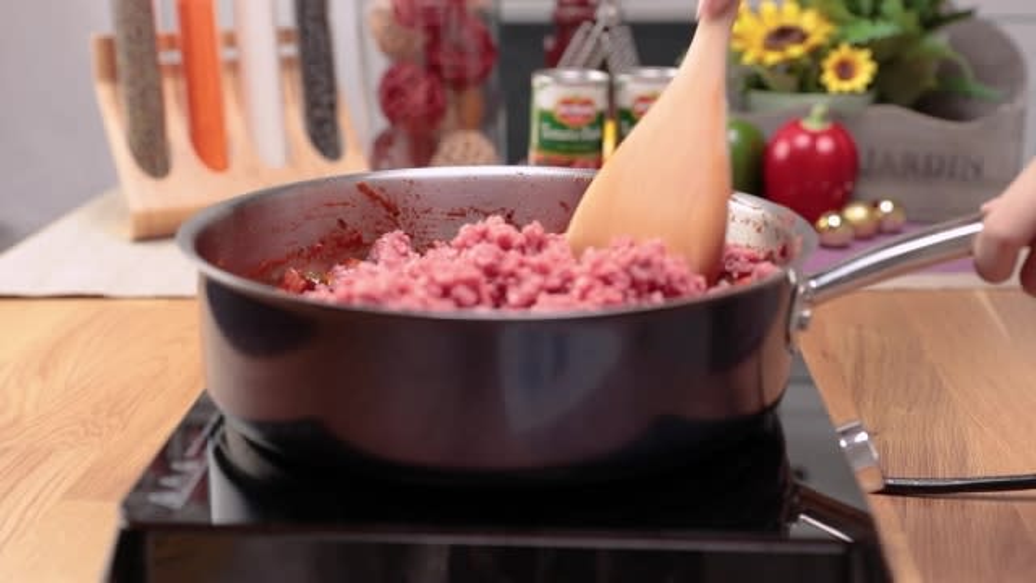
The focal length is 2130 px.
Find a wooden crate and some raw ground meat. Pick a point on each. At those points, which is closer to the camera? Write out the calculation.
Wooden crate: pixel (942, 136), depth ≈ 162.0 cm
Raw ground meat: pixel (515, 274), depth ≈ 101.2 cm
Compare the depths: 101.2 < 162.0
Closer: raw ground meat
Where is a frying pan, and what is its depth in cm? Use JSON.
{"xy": [494, 355], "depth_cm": 93.5}
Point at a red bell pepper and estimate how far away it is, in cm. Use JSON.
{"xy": [811, 165], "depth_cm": 161.4}
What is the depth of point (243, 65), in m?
1.673
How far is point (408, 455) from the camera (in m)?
0.951
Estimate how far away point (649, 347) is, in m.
0.943
